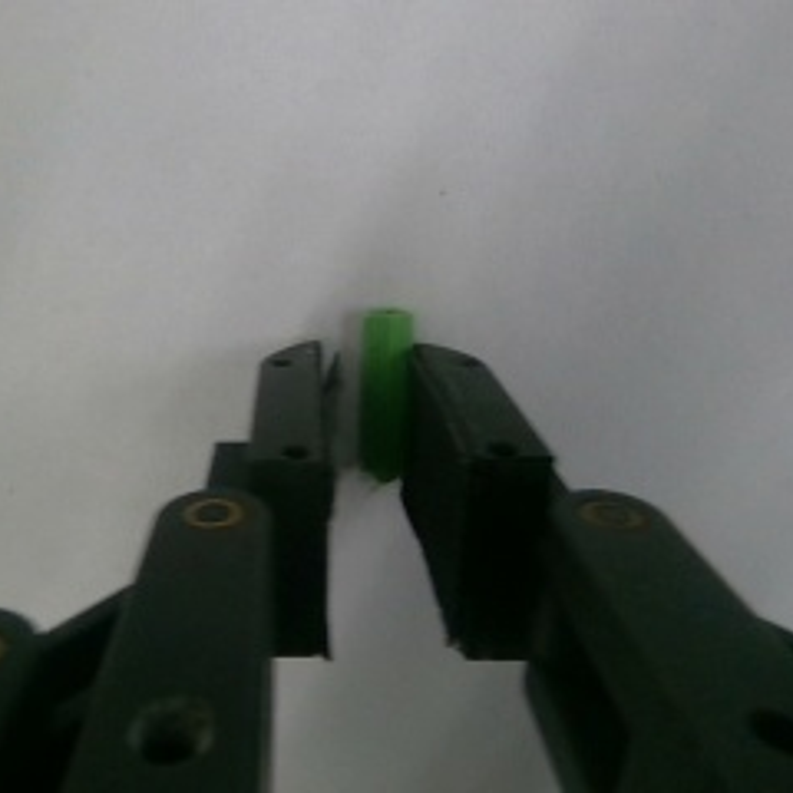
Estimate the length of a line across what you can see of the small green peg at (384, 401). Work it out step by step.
Actual size ≈ 2.4 cm
Edge pixels: (381, 477), (389, 308)
Apparent size = √((389 - 381)² + (477 - 308)²) = 169 px
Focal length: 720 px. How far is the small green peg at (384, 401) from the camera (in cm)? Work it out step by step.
Depth = focal length · actual size / apparent size = 720 · 2.4 / 169 = 10.2 cm
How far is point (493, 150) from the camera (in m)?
0.10
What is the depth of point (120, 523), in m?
0.12
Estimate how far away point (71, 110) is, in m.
0.10
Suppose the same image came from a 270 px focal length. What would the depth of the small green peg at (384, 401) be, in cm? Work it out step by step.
Depth = focal length · actual size / apparent size = 270 · 2.4 / 169 = 3.8 cm
